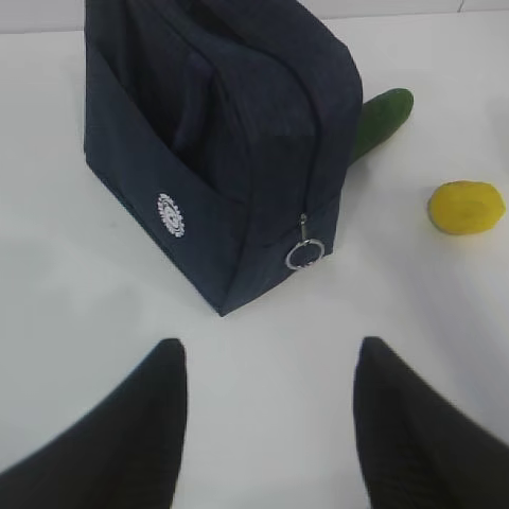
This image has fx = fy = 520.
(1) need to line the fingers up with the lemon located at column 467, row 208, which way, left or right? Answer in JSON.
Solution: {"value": "right"}
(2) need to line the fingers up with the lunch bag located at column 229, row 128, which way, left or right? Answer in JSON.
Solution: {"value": "left"}
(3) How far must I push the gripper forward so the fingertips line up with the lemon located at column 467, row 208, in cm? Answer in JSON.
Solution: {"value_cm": 28.6}
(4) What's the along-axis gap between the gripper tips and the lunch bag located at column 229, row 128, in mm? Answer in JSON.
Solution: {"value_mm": 138}
